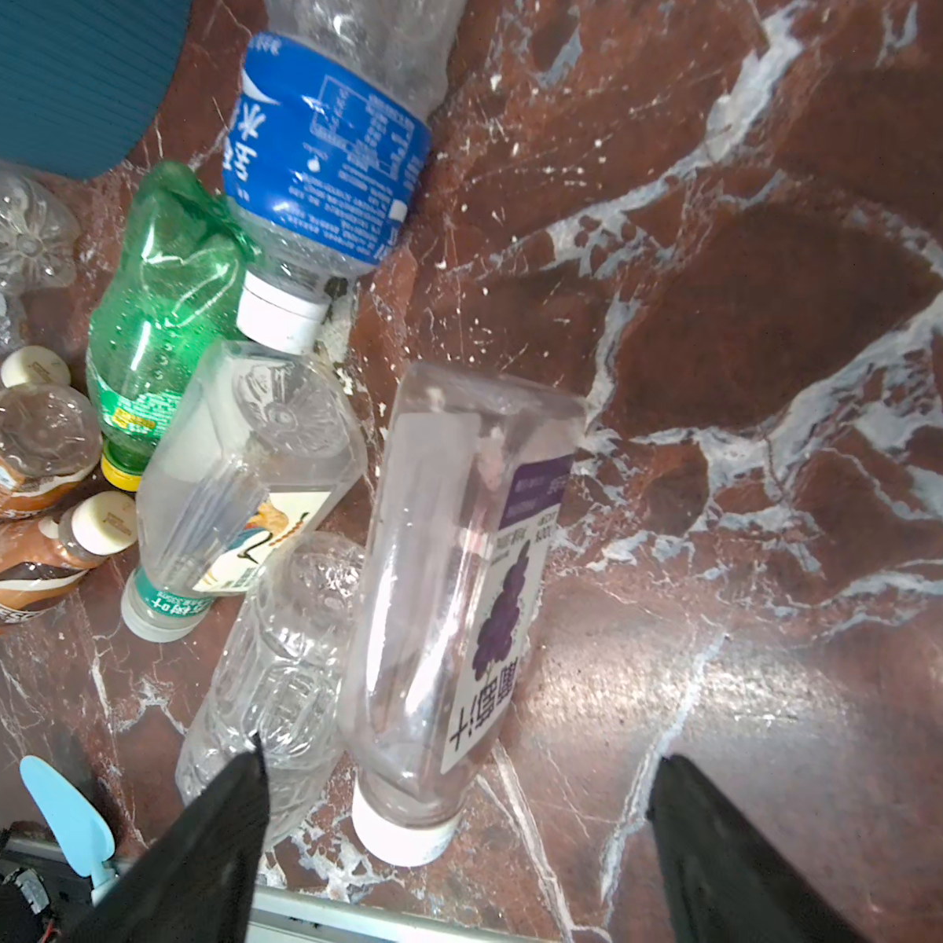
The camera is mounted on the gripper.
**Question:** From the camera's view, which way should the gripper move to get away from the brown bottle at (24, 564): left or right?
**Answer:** right

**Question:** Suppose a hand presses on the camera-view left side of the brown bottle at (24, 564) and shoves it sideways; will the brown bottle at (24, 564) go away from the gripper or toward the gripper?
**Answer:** toward the gripper

